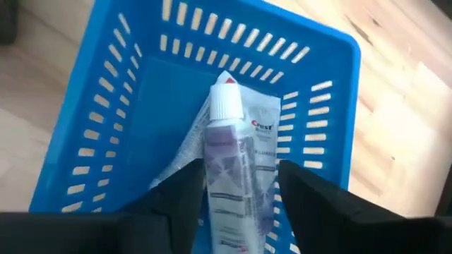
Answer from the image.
(1) the toothpaste tube near <229, 177> less than 0.03 m from the end effector fingertips
A. Yes B. No
Solution: A
